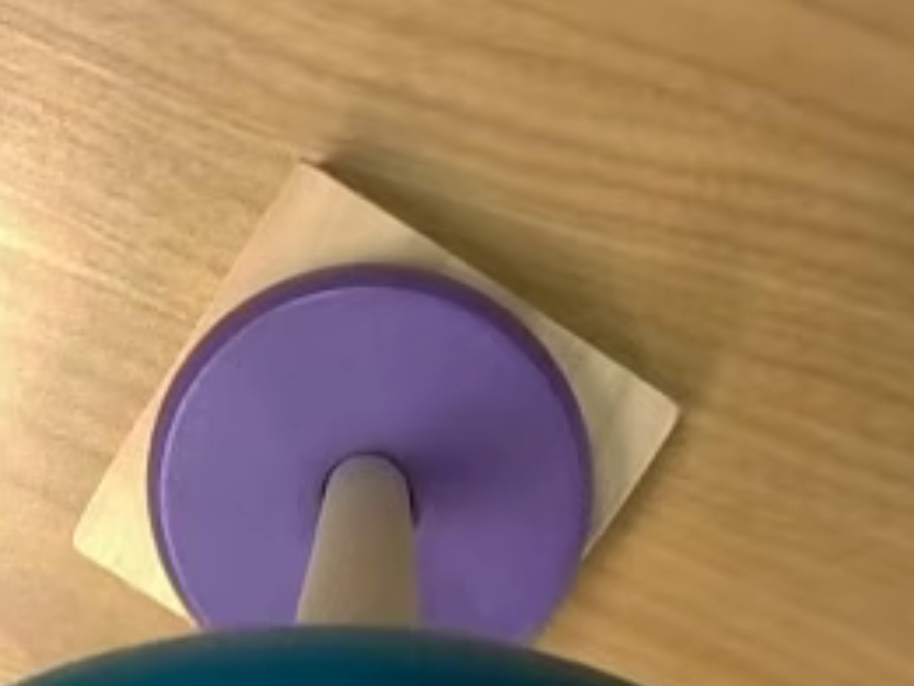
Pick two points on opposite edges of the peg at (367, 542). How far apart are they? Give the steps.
Actual size ≈ 1.4 cm
Edges: (313, 542), (414, 542)
Size in pixels = 414 - 313 = 101 px
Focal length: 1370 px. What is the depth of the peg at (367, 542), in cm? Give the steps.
Distance from the camera = focal length * actual size / size in pixels = 1370 * 1.4 / 101 = 19.0 cm
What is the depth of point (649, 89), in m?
0.253
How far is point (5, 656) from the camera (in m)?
0.283
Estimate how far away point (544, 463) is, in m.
0.229
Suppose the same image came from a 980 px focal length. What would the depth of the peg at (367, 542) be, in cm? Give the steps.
Distance from the camera = focal length * actual size / size in pixels = 980 * 1.4 / 101 = 13.6 cm
